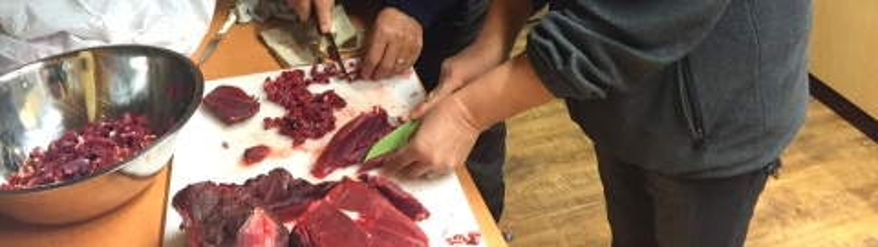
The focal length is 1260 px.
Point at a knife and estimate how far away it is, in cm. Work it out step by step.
Pixel: (331, 42)
Endpoints: (311, 8), (346, 74)
Size in the image = √((346 - 311)² + (74 - 8)²) = 75 px
Real size ≈ 14.0 cm
Distance = focal length × real size / size in the image = 1260 × 14.0 / 75 = 235.2 cm
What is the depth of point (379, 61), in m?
2.302
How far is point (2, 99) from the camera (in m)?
2.098
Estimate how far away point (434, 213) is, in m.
1.957
